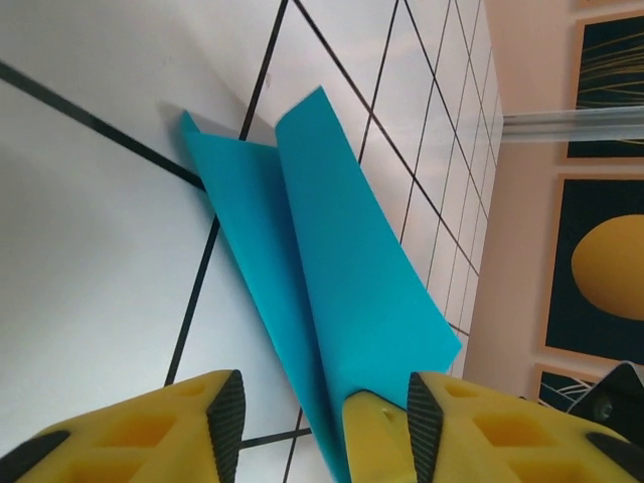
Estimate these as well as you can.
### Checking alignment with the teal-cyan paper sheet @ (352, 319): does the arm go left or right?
right

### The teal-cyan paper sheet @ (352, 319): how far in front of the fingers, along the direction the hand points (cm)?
approx. 6.0 centimeters

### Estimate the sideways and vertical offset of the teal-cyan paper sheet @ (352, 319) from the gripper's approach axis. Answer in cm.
right by 1.1 centimeters, then down by 2.5 centimeters

